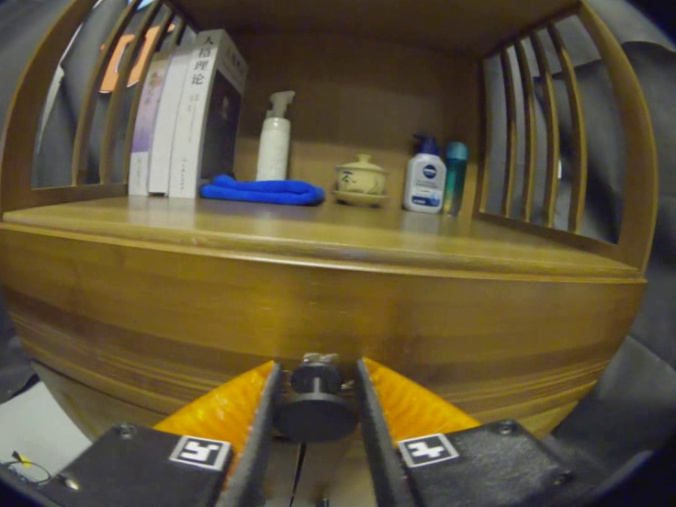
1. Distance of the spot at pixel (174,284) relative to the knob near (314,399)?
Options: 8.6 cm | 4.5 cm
8.6 cm
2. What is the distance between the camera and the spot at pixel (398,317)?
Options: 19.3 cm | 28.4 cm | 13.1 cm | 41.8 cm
13.1 cm
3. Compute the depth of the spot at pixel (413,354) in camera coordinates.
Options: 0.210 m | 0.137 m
0.137 m
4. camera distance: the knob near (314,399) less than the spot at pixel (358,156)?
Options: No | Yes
Yes
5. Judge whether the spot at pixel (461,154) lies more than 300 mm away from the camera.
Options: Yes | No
Yes
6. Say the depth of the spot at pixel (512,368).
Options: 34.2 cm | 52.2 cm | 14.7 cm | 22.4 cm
14.7 cm
